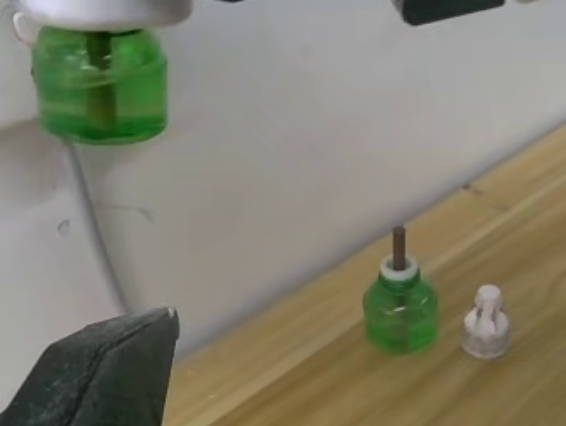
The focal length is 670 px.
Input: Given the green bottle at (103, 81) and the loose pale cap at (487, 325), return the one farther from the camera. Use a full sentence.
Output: Out of the green bottle at (103, 81) and the loose pale cap at (487, 325), the one further from the camera is the loose pale cap.
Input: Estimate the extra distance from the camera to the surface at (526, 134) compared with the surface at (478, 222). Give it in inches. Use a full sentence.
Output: The extra depth of the surface at (526, 134) over the surface at (478, 222) is 6.2 inches.
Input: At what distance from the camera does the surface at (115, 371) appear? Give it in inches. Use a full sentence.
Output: The surface at (115, 371) has a depth from the camera of 3.1 inches.
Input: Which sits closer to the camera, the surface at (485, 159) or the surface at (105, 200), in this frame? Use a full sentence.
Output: Looking at the surface at (485, 159) and the surface at (105, 200), what sits nearer the lens is the surface at (105, 200).
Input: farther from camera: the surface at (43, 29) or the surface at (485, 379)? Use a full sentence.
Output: Given the surface at (43, 29) and the surface at (485, 379), the farther one from the lens is the surface at (485, 379).
